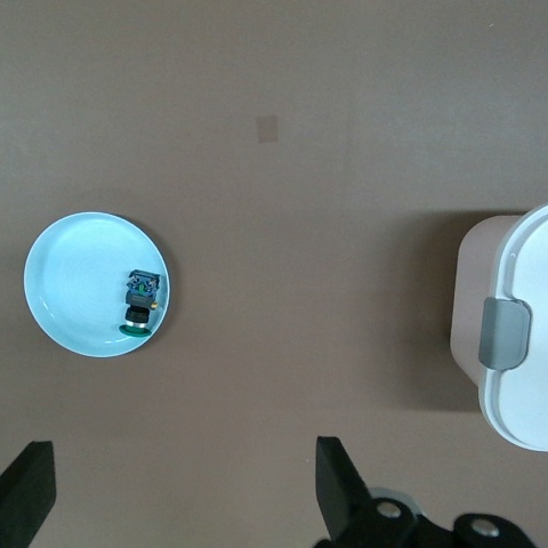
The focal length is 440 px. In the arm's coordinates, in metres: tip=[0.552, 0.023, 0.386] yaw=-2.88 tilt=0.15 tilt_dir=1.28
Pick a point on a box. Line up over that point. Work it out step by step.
Box: pixel (537, 341)
Spot straight below the gripper: (231, 262)
Error right in the picture ≈ 0.275 m
Error up in the picture ≈ -0.046 m
Picture right, in the arm's axes = (cos(yaw), sin(yaw)) = (cos(-2.88), sin(-2.88)) = (-0.966, -0.259)
Picture up, in the arm's axes = (-sin(yaw), cos(yaw)) = (0.259, -0.966)
Move = error right × picture right + error up × picture up = 0.275 × (-0.966, -0.259) + (-0.046) × (0.259, -0.966) = (-0.278, -0.027) m
Target = tip + move = (0.552, 0.023) + (-0.278, -0.027) = (0.274, -0.004) m
Length of the move = √((-0.278)² + (-0.027)²) = 0.279 m
Already lined up (within 0.02 m)? 0.279 ≥ 0.02, so no
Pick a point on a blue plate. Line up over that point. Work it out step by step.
Blue plate: pixel (75, 296)
Spot straight below the gripper: (231, 262)
Error right in the picture ≈ -0.201 m
Error up in the picture ≈ -0.043 m
Picture right, in the arm's axes = (cos(yaw), sin(yaw)) = (cos(-2.88), sin(-2.88)) = (-0.966, -0.259)
Picture up, in the arm's axes = (-sin(yaw), cos(yaw)) = (0.259, -0.966)
Move = error right × picture right + error up × picture up = -0.201 × (-0.966, -0.259) + (-0.043) × (0.259, -0.966) = (0.183, 0.094) m
Target = tip + move = (0.552, 0.023) + (0.183, 0.094) = (0.735, 0.117) m
Length of the move = √(0.183² + 0.094²) = 0.206 m
Already lined up (within 0.02 m)? 0.206 ≥ 0.02, so no
